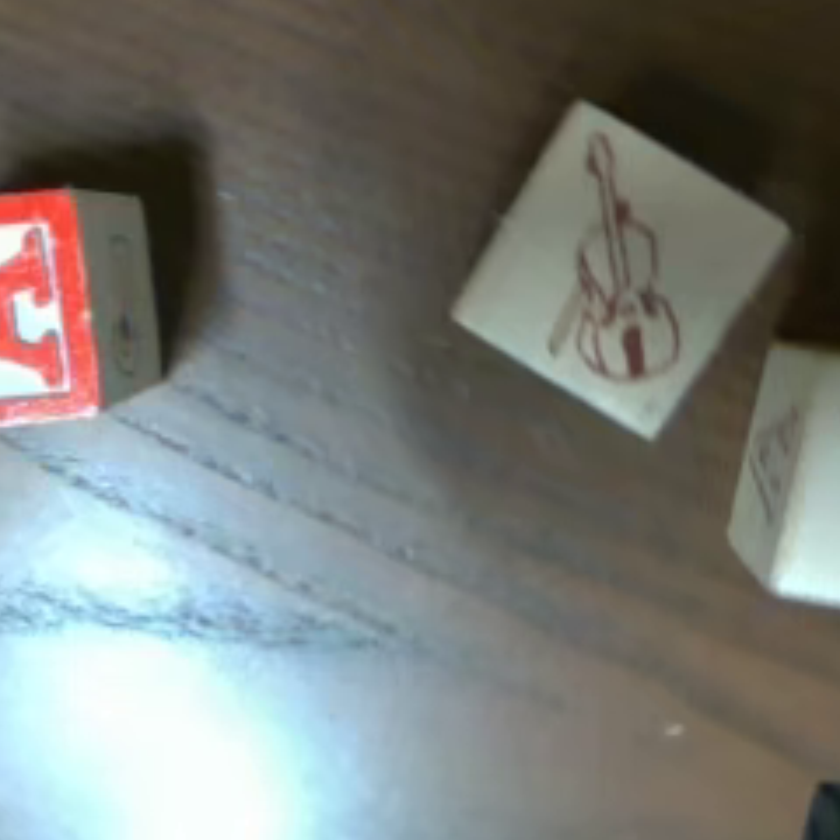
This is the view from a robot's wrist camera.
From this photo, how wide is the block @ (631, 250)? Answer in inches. roughly 1 in
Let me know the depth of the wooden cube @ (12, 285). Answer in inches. roughly 6 in
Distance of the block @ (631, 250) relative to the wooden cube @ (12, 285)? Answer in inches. roughly 3 in
